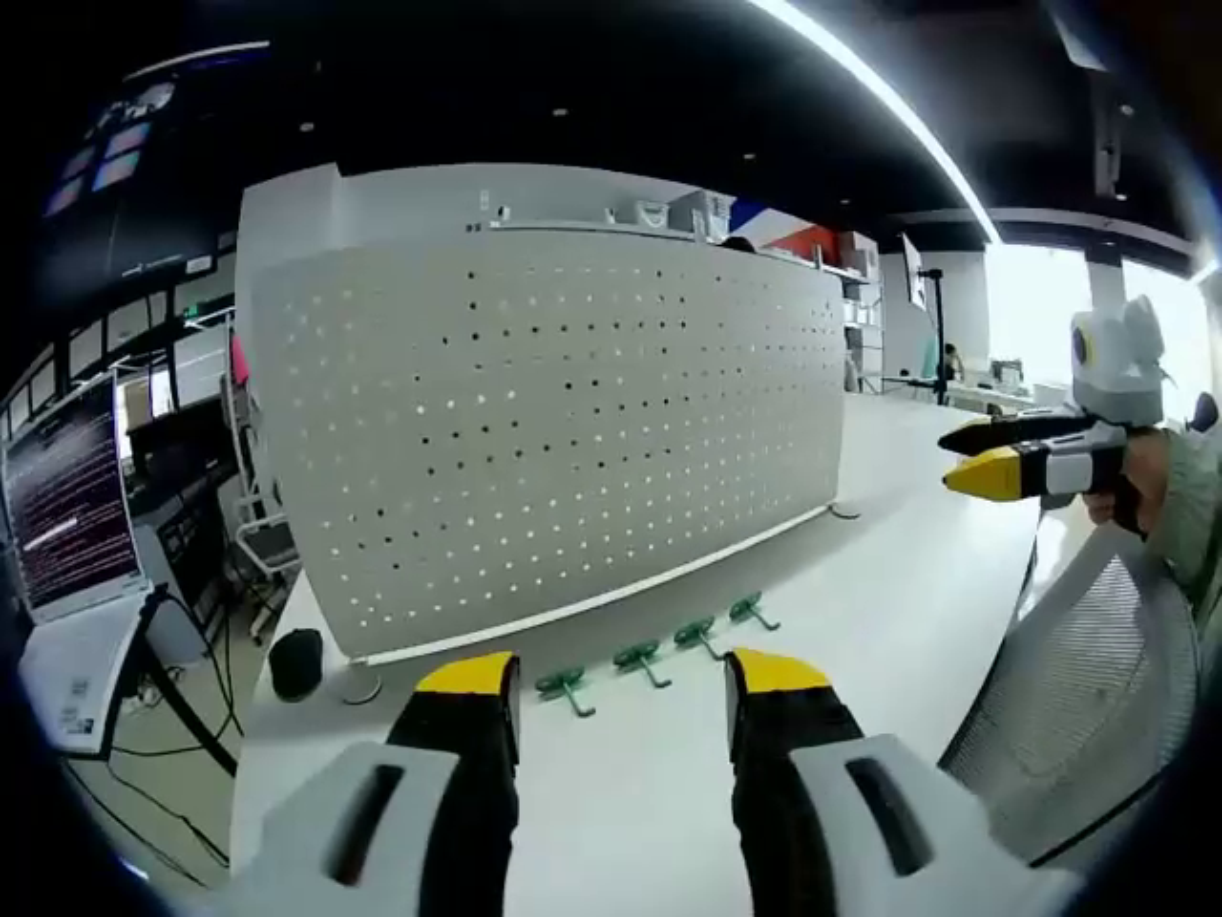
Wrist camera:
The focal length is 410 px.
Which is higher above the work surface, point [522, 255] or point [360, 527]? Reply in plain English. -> It's point [522, 255].
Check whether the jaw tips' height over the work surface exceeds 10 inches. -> Nope
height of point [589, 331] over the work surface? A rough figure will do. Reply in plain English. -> Its height is 11 inches.
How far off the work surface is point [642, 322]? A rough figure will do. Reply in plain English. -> Its height is 11 inches.
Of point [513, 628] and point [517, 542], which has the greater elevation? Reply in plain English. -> It's point [517, 542].
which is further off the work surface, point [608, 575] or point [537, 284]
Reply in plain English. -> Point [537, 284] is higher.
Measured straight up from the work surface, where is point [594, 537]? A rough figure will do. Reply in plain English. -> It's 3 inches up.
